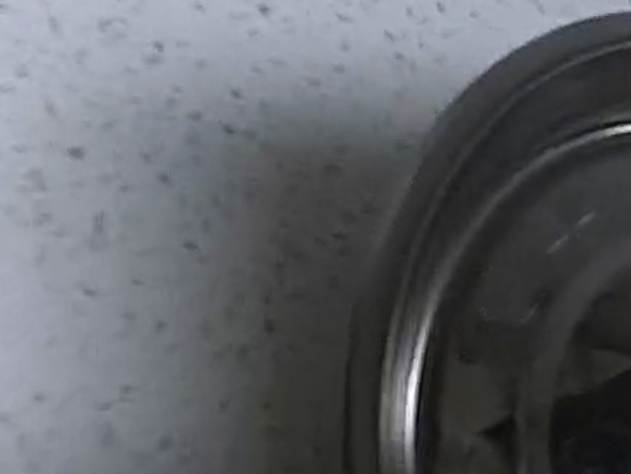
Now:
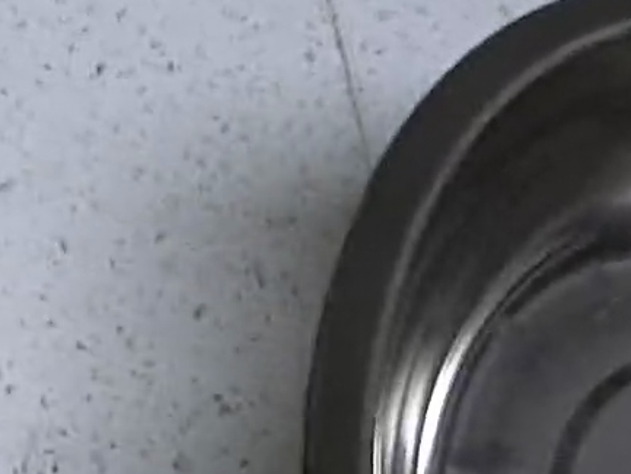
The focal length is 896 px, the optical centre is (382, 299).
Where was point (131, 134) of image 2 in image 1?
out of view
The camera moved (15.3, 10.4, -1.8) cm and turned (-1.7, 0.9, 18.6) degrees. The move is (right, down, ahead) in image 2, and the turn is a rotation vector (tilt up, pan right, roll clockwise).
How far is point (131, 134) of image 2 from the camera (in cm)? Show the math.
In image 1: out of view, so can't triangulate
Depth ≈ 16.5 cm
